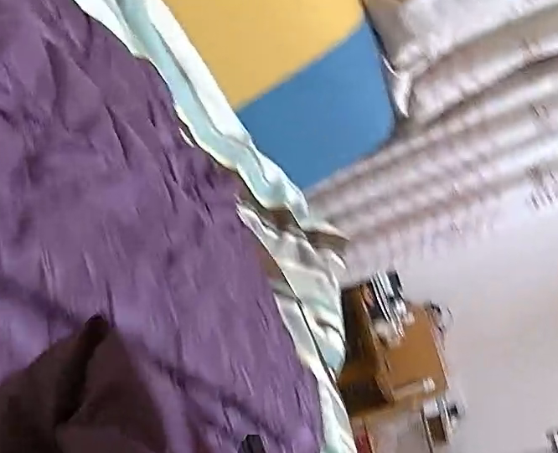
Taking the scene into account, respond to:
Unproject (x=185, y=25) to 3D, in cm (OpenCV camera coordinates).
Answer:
(-16.0, -38.9, 92.8)

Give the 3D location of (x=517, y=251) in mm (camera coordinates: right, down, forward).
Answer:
(1204, 75, 2415)

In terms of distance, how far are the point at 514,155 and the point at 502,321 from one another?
165.5 cm

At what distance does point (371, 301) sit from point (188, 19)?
53.06 inches

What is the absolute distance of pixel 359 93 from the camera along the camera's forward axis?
1.261m

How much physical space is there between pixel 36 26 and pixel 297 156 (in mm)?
1078

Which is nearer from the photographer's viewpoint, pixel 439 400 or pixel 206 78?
pixel 206 78

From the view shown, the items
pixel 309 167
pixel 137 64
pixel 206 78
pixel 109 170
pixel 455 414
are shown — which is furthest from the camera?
pixel 455 414

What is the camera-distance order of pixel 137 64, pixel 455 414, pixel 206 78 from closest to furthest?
pixel 137 64 → pixel 206 78 → pixel 455 414

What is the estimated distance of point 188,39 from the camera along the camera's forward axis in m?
0.931

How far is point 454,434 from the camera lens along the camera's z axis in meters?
2.995

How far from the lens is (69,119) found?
0.818 ft

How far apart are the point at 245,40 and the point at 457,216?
1.066 meters

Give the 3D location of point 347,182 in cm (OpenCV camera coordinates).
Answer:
(20.3, -13.1, 152.6)

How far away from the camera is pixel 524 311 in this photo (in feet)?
9.465

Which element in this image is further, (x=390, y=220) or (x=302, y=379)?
(x=390, y=220)

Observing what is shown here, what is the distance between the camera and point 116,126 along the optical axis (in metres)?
0.307

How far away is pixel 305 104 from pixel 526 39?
69.6 cm

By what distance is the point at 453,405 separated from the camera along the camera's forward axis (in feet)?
10.072

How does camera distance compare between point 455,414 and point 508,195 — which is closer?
point 508,195

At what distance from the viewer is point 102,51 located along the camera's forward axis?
30.2 cm

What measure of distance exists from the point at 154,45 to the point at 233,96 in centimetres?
27.0

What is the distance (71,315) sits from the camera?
18.7cm
